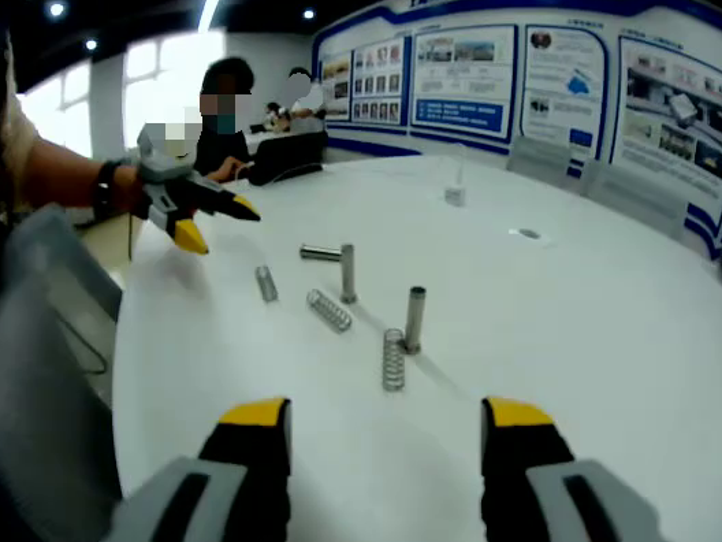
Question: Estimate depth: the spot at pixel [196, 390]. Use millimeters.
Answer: approx. 179 millimeters

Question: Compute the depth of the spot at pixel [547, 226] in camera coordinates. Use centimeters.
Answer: approx. 46.9 centimeters

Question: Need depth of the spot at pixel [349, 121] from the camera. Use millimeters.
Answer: approx. 3599 millimeters

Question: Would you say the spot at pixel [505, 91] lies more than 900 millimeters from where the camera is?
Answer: yes

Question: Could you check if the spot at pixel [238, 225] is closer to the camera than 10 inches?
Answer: no

